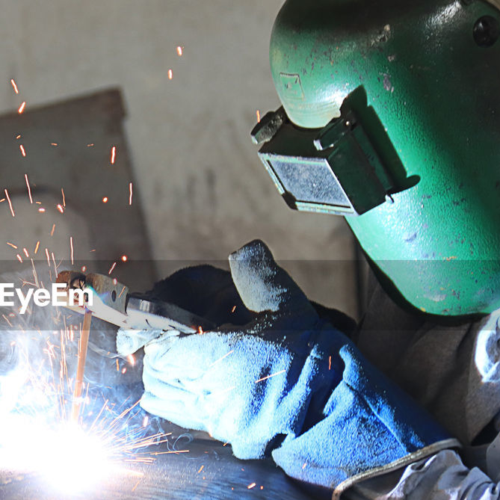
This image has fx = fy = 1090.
Query: How wide is the blue leather glove at (287, 387) from the gripper's point of view (millimetres)? A rough figure will do. Say it as you would aloud.
Result: One hundred twenty-nine millimetres
Query: For this photo, is the welding rod or the blue leather glove at (287, 387) closer to the camera?
Result: The blue leather glove
